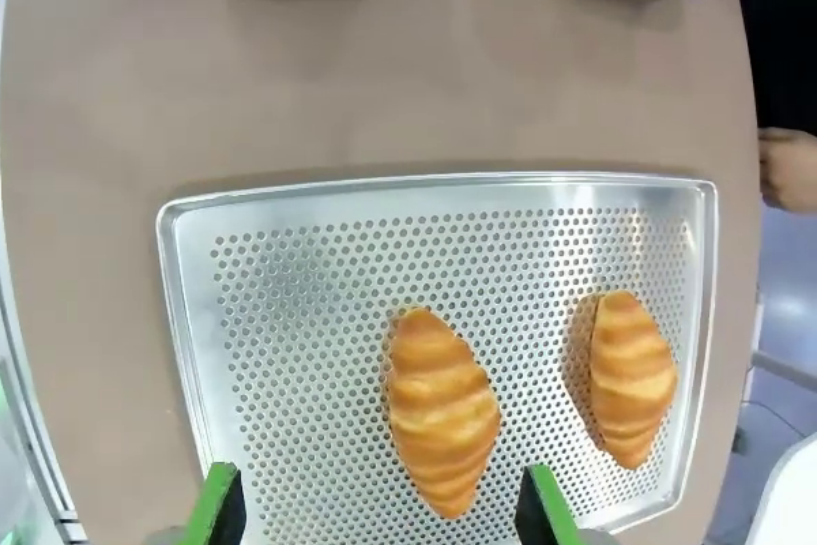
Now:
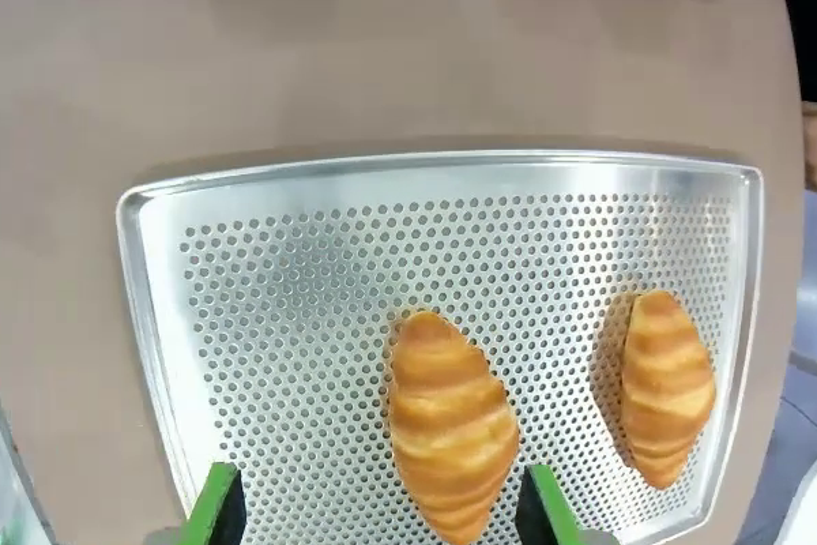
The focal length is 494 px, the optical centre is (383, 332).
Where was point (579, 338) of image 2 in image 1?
[551, 333]
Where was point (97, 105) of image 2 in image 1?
[137, 128]
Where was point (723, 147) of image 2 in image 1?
[679, 165]
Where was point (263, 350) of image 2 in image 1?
[280, 343]
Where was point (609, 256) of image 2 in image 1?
[576, 262]
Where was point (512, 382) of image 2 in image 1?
[493, 371]
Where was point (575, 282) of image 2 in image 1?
[546, 285]
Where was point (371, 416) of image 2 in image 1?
[372, 401]
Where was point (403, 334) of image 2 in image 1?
[400, 328]
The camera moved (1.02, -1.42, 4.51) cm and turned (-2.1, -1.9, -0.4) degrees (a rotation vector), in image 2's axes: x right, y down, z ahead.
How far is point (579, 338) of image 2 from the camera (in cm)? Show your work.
Match in image 1: (551, 333)
Lens distortion: too large to triangulate
Depth: about 28.3 cm
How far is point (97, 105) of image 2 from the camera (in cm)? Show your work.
Match in image 1: (137, 128)
Lens distortion: too large to triangulate
Depth: about 20.2 cm
